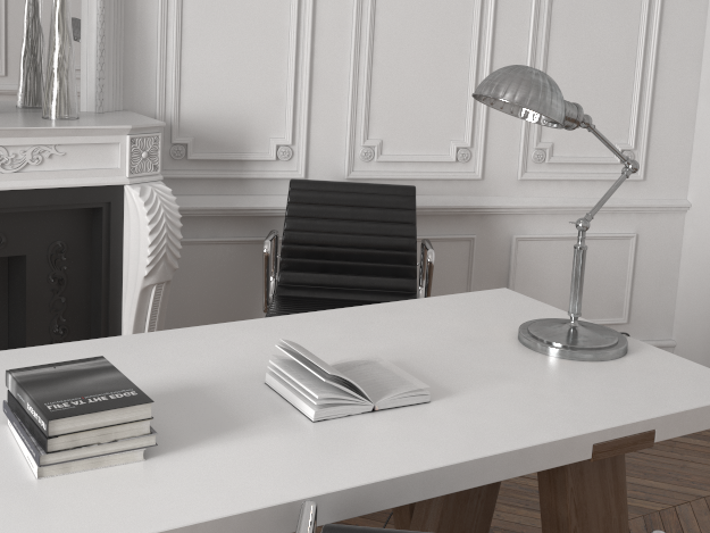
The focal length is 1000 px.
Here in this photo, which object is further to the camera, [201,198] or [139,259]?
[201,198]

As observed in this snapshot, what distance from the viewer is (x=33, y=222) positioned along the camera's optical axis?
333 cm

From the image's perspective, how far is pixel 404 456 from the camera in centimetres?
189

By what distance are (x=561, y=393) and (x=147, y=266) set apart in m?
1.60

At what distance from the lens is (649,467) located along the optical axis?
370 centimetres

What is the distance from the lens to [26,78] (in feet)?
11.3

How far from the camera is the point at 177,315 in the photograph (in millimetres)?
3958

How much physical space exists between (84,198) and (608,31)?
2289mm

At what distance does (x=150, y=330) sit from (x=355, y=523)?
0.95 metres

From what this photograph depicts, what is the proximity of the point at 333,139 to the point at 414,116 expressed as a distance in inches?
13.7

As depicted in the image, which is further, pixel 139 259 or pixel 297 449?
pixel 139 259

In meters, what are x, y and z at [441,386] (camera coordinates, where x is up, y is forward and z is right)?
(-0.26, 2.24, 0.19)

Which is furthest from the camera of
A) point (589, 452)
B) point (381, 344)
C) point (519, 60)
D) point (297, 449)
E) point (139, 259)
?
point (519, 60)

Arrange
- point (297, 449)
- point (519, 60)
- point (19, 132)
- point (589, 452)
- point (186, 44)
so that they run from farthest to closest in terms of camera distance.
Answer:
1. point (519, 60)
2. point (186, 44)
3. point (19, 132)
4. point (589, 452)
5. point (297, 449)

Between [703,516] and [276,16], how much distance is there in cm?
229

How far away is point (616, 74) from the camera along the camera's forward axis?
4248 millimetres

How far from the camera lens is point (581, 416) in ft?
6.98

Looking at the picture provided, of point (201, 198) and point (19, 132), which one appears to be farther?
point (201, 198)

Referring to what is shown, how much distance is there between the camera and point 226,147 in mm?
3853

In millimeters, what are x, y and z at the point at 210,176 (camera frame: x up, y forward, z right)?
(347, 3846, -557)

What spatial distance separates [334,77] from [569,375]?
192cm

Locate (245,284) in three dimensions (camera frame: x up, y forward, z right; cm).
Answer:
(-7, 401, -44)

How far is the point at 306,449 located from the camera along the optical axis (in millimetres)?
1890
